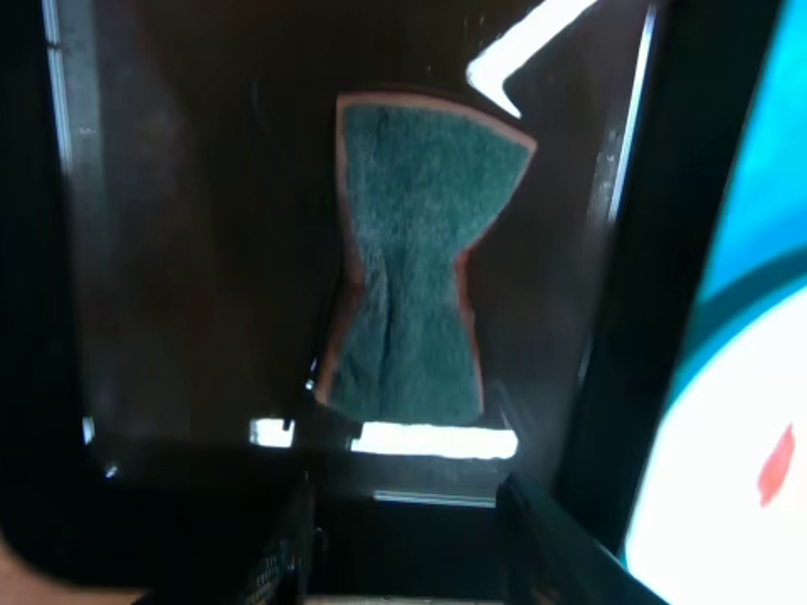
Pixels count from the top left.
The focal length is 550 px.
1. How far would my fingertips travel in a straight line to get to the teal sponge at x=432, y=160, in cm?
approx. 8.1 centimeters
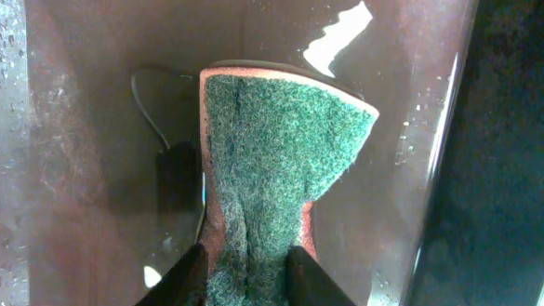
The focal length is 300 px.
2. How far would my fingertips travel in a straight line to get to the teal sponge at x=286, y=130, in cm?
approx. 4.4 centimeters
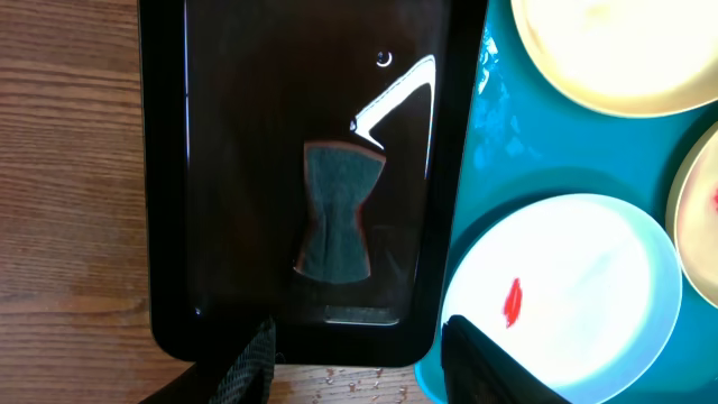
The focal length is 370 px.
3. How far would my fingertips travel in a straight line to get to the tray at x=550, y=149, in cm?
approx. 22.9 centimeters
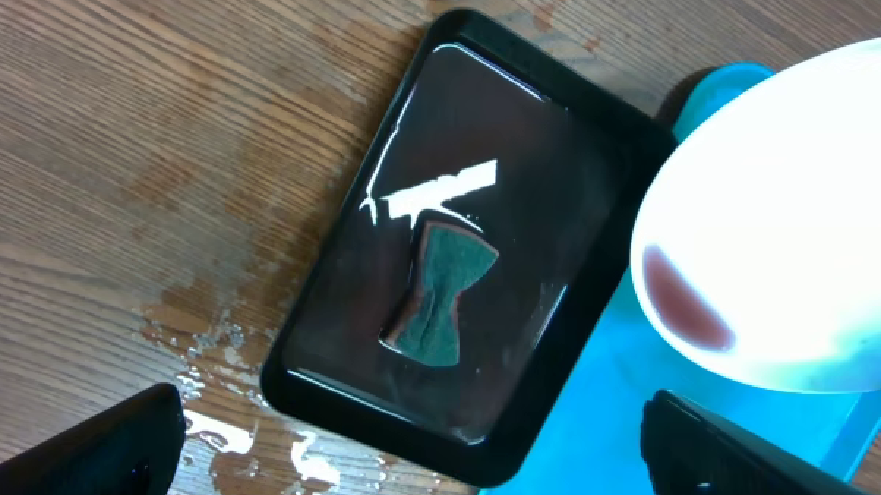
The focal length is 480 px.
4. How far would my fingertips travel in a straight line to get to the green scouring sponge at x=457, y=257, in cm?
approx. 21.6 centimeters
